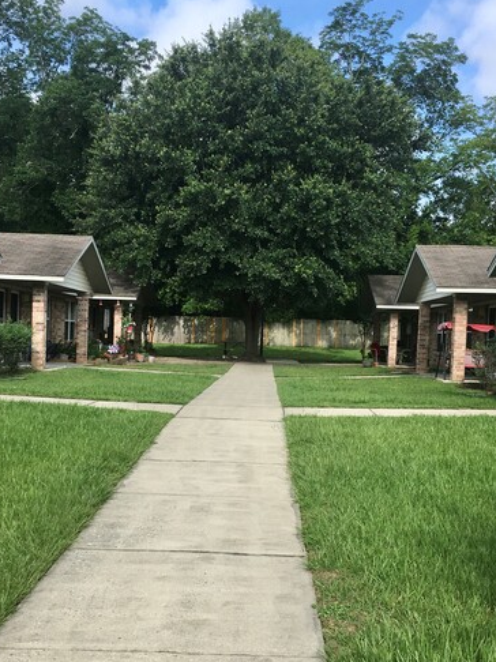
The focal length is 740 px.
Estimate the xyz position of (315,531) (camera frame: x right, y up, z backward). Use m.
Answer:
(0.47, -1.40, -5.11)

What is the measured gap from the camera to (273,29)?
4706cm

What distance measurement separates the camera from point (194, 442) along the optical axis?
900cm

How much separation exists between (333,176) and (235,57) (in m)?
6.19

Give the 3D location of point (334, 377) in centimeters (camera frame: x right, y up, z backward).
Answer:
(259, -141, -2214)

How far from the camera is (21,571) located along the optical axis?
4.10 metres

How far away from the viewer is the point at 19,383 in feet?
51.4

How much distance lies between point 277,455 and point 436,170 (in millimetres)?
39650

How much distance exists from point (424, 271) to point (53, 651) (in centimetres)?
2297

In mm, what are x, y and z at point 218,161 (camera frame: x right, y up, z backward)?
(-1105, 6377, -28375)

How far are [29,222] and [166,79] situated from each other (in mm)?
15350

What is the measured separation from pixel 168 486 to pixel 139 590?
8.26 feet

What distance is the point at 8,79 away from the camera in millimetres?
52558

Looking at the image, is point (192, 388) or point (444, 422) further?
point (192, 388)

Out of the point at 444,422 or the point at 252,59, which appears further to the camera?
the point at 252,59

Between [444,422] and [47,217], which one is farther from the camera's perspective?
[47,217]

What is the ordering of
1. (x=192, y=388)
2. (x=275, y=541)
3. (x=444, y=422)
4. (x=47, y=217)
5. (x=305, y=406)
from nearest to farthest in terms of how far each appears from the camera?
1. (x=275, y=541)
2. (x=444, y=422)
3. (x=305, y=406)
4. (x=192, y=388)
5. (x=47, y=217)

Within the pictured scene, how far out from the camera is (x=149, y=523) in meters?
5.32

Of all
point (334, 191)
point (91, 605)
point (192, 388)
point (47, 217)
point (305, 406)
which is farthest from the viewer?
point (47, 217)

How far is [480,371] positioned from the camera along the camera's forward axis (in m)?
20.2

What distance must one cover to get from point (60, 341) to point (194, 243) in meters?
6.20

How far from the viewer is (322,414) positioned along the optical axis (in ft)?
39.4

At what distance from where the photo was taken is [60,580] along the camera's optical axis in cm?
410
